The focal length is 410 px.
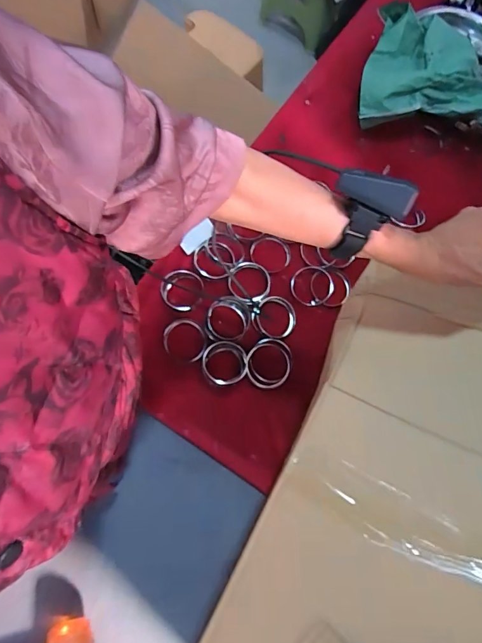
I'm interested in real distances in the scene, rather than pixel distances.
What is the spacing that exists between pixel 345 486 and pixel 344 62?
0.817 metres

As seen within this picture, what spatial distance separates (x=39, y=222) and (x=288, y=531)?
38.3 centimetres

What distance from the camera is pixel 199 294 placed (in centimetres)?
70.4

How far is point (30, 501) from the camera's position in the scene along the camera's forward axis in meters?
0.253

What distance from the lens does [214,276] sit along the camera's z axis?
2.363 feet

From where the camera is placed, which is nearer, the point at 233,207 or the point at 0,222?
the point at 0,222

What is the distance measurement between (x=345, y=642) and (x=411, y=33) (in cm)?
97.7

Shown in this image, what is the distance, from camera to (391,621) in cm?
38.5

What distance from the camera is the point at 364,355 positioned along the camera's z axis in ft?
1.629

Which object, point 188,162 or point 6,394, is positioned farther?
point 188,162

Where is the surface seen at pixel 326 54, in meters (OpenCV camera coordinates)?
(0.191, -0.595, 0.869)

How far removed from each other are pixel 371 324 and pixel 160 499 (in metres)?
0.406

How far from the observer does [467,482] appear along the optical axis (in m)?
0.423

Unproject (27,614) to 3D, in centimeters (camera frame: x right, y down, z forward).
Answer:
(-29.2, 39.8, 61.4)

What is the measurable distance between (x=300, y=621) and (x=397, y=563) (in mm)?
102

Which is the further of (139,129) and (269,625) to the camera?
(269,625)

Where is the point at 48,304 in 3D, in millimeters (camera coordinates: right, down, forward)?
(-97, -9, 211)

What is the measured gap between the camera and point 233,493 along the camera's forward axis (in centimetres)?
64.9

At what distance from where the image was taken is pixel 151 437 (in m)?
0.674

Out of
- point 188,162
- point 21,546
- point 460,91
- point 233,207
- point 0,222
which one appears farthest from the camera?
point 460,91

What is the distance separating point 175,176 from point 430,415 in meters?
0.369

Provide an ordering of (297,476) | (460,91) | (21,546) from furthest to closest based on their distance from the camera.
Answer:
(460,91)
(297,476)
(21,546)

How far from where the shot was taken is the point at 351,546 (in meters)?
0.422
